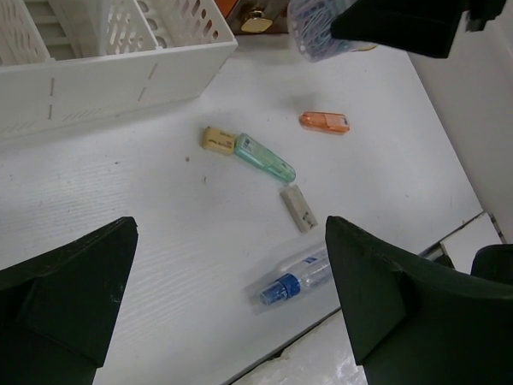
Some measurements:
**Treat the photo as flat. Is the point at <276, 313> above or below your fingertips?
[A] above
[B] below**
[B] below

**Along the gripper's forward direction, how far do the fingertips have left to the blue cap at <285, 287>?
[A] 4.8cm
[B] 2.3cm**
[A] 4.8cm

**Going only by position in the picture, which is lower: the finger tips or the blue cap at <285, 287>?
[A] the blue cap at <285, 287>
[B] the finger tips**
[A] the blue cap at <285, 287>

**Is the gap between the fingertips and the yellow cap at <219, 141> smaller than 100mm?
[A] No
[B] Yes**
[A] No

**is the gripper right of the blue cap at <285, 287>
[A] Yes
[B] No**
[B] No

